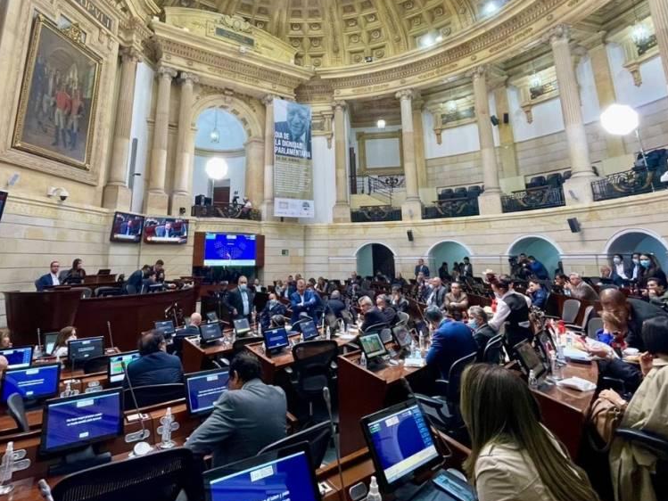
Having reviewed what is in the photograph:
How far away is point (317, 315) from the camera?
8049 millimetres

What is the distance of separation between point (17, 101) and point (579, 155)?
631 inches

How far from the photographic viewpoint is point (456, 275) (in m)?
12.7

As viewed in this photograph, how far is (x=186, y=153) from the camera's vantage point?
13097mm

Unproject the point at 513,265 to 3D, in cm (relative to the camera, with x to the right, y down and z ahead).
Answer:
(577, 49, 1197)

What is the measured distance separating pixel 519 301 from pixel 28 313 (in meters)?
7.19

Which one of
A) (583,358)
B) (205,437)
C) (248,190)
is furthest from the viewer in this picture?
(248,190)

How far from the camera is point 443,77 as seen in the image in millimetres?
15163

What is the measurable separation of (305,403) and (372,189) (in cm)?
1510

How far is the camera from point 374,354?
13.4 ft

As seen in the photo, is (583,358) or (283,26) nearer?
(583,358)

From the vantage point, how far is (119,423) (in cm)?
217

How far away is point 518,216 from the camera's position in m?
12.5

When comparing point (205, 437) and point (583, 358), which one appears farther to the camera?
point (583, 358)

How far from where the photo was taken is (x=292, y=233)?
14.9 metres

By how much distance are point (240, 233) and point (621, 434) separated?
12.7 metres

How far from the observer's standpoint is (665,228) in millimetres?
9522

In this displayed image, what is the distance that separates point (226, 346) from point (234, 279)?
7.64 m

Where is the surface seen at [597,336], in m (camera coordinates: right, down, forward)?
(3.52, 1.18, 5.09)

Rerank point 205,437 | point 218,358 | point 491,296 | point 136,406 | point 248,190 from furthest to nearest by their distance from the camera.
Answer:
point 248,190
point 491,296
point 218,358
point 136,406
point 205,437

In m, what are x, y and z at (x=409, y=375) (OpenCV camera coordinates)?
(0.83, 1.45, 4.05)

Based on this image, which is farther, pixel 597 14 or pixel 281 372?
pixel 597 14

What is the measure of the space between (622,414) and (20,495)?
3.70m
